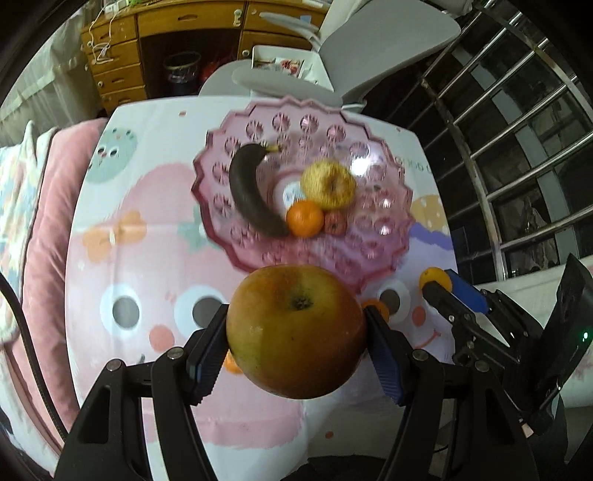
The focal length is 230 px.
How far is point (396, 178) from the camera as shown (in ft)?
0.96

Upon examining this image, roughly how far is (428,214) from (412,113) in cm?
46.9

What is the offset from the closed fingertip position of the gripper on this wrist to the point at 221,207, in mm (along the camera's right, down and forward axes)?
(-79, -81, 103)

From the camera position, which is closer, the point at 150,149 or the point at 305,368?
the point at 305,368

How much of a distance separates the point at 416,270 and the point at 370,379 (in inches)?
7.36

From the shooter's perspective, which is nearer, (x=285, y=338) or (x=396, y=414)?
(x=285, y=338)

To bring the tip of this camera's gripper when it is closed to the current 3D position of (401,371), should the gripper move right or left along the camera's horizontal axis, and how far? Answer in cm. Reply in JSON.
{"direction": "right", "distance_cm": 3.8}

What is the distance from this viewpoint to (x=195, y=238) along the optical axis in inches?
10.42

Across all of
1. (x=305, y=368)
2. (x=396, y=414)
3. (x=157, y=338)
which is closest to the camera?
(x=305, y=368)

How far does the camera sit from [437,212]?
15.37 inches

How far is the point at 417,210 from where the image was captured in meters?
0.37

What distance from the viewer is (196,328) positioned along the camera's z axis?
9.39 inches

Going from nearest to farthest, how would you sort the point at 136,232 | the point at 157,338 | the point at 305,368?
the point at 305,368, the point at 157,338, the point at 136,232

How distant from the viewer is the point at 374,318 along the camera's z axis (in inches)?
3.93

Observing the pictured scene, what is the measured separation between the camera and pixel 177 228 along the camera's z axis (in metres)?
0.26

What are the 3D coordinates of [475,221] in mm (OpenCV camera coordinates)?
(429, -71, 417)

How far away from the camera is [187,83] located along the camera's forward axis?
970mm

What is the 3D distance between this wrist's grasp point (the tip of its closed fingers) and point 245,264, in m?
0.09

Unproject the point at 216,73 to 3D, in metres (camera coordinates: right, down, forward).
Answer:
(-0.288, -0.648, 0.606)

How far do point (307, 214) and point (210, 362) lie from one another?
215 mm

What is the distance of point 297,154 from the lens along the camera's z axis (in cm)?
32.2

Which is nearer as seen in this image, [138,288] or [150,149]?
[138,288]

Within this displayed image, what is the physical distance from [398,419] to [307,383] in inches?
12.90

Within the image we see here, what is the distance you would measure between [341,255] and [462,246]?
41.0 cm

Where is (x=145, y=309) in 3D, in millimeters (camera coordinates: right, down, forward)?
(-181, 71, 226)

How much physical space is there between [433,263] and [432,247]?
3.1cm

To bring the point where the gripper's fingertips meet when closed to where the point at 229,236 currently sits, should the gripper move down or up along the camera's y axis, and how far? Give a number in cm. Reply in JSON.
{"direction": "up", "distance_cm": 4.9}
